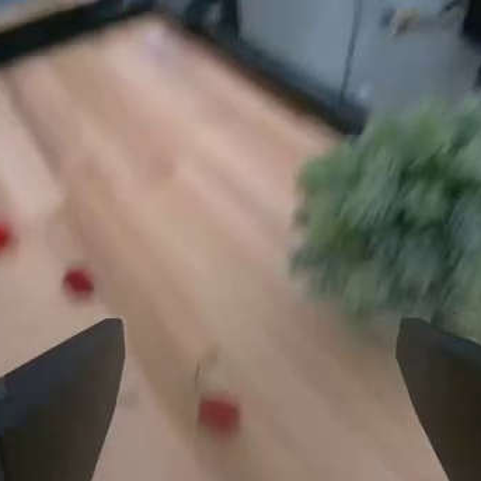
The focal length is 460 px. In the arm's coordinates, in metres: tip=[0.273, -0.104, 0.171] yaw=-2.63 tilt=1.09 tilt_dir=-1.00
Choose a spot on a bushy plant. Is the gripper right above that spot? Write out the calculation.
Bushy plant: pixel (429, 212)
Spot straight below the gripper: below the image
Gap right in the image ~ 0.078 m
Gap up in the image ~ 0.095 m
Image right, in the arm's axes = (cos(yaw), sin(yaw)) = (cos(-2.63), sin(-2.63)) = (-0.872, -0.490)
Image up, in the arm's axes = (-sin(yaw), cos(yaw)) = (0.490, -0.872)
Move = gap right * image right + gap up * image up = 0.078 * (-0.872, -0.490) + 0.095 * (0.490, -0.872) = (-0.021, -0.121) m
Target = tip + move = (0.273, -0.104) + (-0.021, -0.121) = (0.252, -0.225) m
Distance to move = sqrt((-0.021)**2 + (-0.121)**2) = 0.123 m
Lined up (within 0.02 m)? 0.123 >= 0.02, so no
